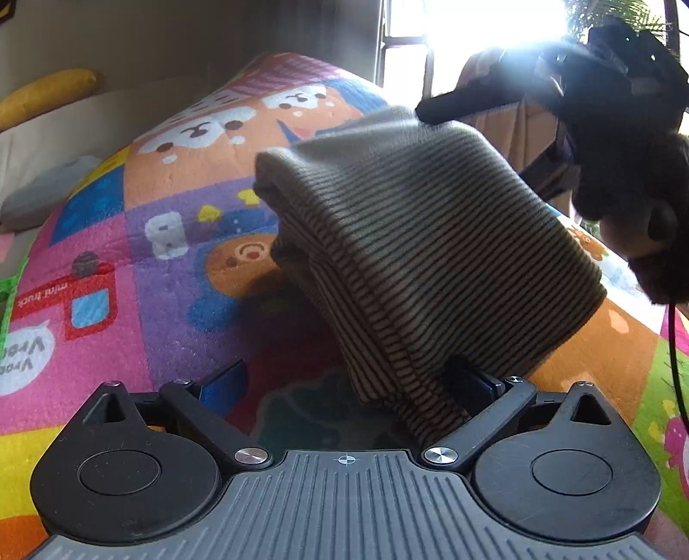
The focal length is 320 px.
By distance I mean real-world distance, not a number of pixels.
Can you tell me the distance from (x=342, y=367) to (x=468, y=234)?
0.325 ft

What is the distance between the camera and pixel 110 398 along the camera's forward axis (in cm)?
7.5

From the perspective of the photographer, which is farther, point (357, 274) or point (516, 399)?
point (357, 274)

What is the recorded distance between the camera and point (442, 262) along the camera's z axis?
144 mm

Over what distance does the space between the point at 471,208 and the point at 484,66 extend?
1.041m

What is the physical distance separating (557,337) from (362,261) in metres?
0.096

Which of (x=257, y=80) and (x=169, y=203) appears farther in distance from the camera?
(x=257, y=80)

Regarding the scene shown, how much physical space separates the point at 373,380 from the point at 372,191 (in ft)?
0.288

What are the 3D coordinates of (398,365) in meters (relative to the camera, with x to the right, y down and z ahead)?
(0.023, 0.035, 0.137)

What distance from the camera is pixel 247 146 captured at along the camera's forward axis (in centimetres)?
32.4

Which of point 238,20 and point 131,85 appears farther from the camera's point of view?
point 238,20

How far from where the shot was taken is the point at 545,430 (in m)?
0.063

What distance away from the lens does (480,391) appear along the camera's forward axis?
10.5cm

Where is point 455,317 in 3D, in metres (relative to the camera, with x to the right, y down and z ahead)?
(0.050, 0.014, 0.141)

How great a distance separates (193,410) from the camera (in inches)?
3.02

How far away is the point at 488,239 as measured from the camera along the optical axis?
14.4 cm

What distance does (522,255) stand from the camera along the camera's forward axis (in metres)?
0.137

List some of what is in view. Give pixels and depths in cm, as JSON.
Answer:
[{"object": "colourful play mat", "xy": [129, 267], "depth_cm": 23.3}, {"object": "striped garment", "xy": [414, 241], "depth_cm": 14.3}]
